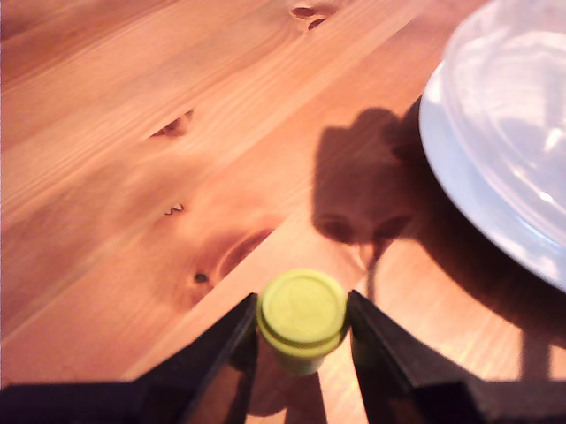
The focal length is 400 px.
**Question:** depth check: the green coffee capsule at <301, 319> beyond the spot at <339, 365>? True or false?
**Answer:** False.

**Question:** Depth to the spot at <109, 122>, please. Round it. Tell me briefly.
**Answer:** Close to 9 in.

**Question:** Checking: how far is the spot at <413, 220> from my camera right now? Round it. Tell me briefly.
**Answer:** Depth: 8 in.

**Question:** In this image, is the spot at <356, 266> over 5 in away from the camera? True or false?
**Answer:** True.

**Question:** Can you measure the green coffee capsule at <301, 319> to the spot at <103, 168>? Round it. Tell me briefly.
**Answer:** 6 in or so.

